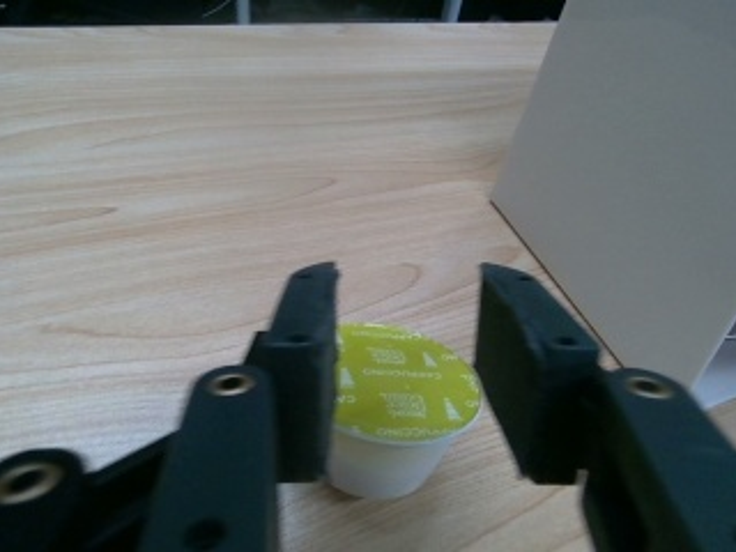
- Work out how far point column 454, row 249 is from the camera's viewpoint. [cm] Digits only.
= 22.3
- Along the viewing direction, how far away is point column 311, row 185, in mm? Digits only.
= 239
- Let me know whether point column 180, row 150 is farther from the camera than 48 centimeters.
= No.
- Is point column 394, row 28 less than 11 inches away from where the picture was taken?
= No.
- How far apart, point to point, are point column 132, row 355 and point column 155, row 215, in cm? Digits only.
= 7.0
